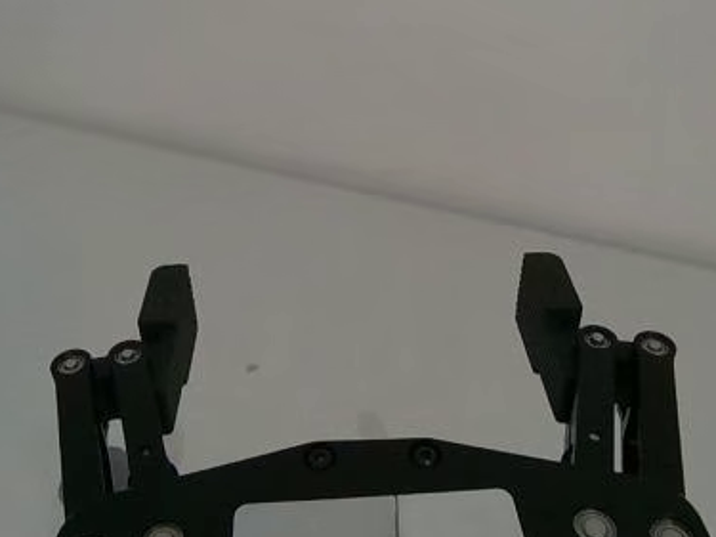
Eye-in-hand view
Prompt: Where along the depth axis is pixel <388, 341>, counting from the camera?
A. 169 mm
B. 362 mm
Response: B.

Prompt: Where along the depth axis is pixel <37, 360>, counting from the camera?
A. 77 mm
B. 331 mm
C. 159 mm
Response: B.

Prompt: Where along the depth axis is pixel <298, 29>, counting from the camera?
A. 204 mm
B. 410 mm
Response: B.

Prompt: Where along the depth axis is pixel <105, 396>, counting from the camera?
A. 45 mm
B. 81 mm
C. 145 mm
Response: C.

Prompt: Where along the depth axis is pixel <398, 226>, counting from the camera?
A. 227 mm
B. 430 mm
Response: B.

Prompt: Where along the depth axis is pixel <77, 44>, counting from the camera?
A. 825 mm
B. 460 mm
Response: B.

